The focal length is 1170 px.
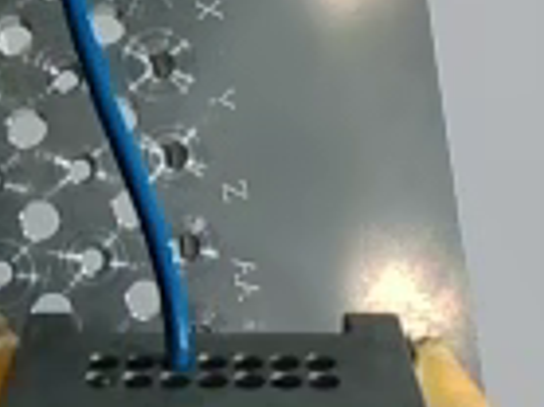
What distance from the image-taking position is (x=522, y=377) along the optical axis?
28.1 centimetres

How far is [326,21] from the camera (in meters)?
0.26

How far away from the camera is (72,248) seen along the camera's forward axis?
0.25m

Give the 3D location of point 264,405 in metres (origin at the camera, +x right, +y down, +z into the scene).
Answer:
(-0.001, 0.019, 0.111)

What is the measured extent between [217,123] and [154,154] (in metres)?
0.01

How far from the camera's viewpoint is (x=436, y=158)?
0.27 metres

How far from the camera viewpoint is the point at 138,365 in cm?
11.7

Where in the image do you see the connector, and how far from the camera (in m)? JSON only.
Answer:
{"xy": [209, 397], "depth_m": 0.111}

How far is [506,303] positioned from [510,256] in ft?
0.04

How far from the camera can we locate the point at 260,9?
0.853ft

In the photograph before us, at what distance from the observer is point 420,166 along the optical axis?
26.5cm

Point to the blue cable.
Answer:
(107, 95)

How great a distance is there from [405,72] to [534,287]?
0.06 metres

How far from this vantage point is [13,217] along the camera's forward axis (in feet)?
0.81

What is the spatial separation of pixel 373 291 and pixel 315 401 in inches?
5.95

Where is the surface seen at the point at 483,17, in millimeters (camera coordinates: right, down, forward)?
(49, -43, 279)
